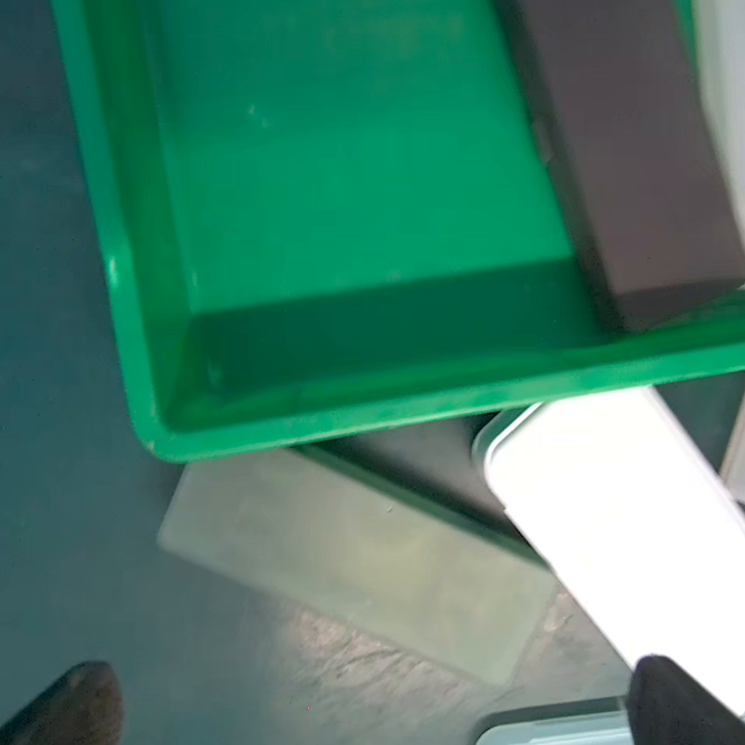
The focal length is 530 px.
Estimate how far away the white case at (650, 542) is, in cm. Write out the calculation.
True span ≈ 9.1 cm
Endpoints: (574, 598), (723, 489)
Span in pixels = √((723 - 574)² + (598 - 489)²) = 185 px
Depth = focal length · true span / span in pixels = 530 · 9.1 / 185 = 26.1 cm
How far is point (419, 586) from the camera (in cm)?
26.3
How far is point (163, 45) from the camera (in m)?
0.242
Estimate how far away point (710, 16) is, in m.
0.235
